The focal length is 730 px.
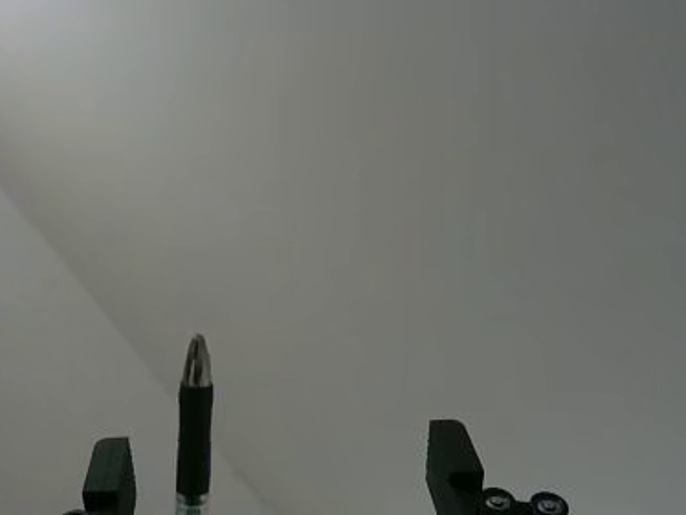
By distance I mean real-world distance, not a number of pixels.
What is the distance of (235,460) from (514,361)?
1.893ft

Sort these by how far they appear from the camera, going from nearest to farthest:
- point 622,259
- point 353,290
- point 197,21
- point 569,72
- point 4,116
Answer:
point 569,72 → point 622,259 → point 197,21 → point 353,290 → point 4,116

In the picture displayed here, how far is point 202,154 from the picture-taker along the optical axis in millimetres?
602

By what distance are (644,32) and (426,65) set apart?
117 millimetres

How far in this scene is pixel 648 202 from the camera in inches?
14.62

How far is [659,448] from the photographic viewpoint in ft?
1.535

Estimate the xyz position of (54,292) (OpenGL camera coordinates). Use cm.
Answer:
(-38.9, -4.7, -93.9)

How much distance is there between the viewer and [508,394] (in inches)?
20.79

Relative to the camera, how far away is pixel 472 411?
1.865 ft

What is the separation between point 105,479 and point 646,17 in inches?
11.30

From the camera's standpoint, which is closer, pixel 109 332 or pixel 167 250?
pixel 167 250

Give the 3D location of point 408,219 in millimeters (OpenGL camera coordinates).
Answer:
(42, 26, -488)

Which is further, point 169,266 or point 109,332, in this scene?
point 109,332

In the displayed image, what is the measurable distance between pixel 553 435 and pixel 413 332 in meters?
0.119

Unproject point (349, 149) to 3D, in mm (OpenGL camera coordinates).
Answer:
(3, 73, -485)

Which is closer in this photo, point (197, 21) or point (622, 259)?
point (622, 259)

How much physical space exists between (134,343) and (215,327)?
0.242m

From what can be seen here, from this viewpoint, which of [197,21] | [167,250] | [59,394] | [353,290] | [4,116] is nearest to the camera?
[197,21]

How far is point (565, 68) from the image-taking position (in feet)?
1.166

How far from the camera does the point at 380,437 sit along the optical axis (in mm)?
682

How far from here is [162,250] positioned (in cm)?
75.4

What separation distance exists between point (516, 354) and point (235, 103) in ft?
0.878

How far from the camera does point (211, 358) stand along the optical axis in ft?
2.715
